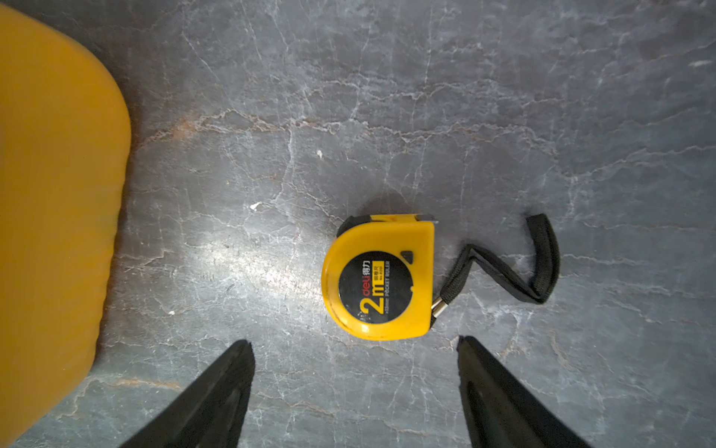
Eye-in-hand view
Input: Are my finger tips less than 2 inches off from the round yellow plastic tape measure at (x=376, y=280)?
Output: Yes
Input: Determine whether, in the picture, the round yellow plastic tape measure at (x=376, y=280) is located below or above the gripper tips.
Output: Above
